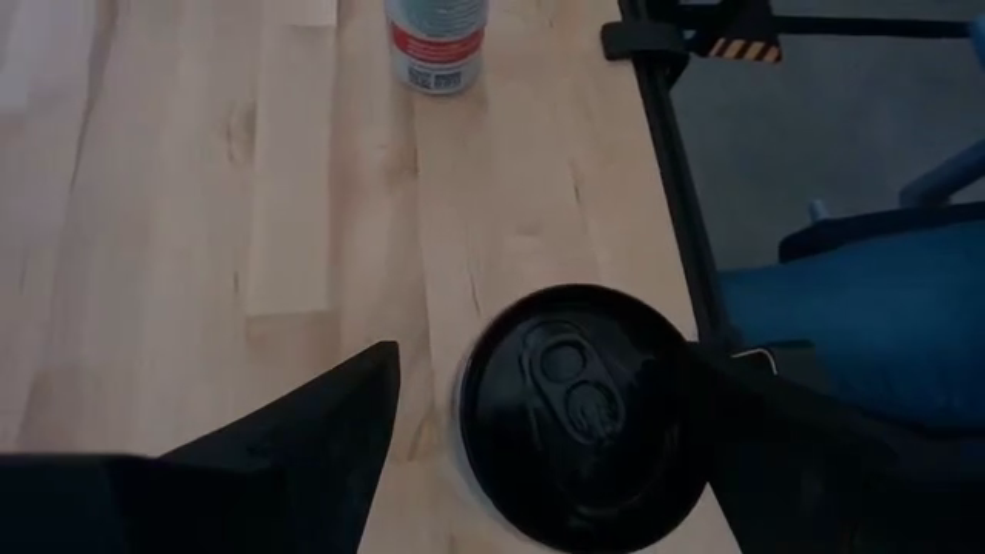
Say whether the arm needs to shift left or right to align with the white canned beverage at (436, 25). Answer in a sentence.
Compared with the jaws, the white canned beverage at (436, 25) is off to the left.
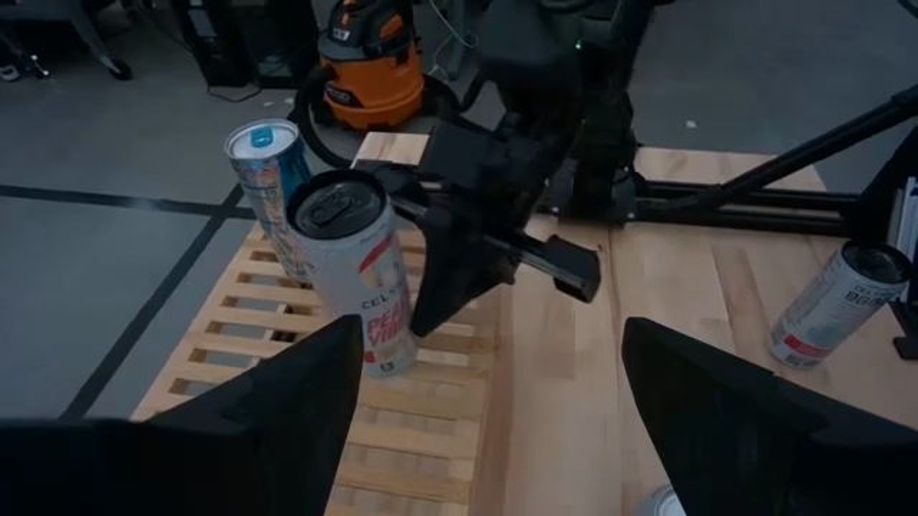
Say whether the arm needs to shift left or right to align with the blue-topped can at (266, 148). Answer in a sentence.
Compared with the jaws, the blue-topped can at (266, 148) is off to the left.
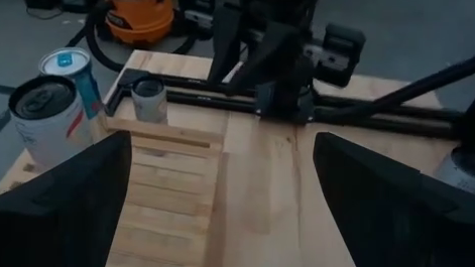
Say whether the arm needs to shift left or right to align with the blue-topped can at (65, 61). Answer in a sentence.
Compared with the jaws, the blue-topped can at (65, 61) is off to the left.
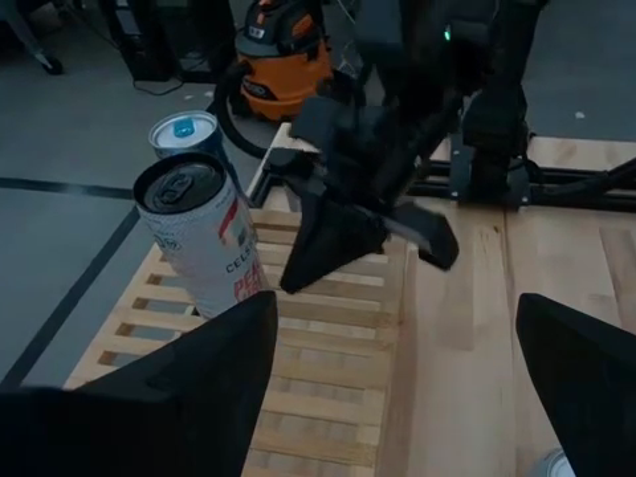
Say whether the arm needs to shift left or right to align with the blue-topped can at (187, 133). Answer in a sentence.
Compared with the jaws, the blue-topped can at (187, 133) is off to the left.
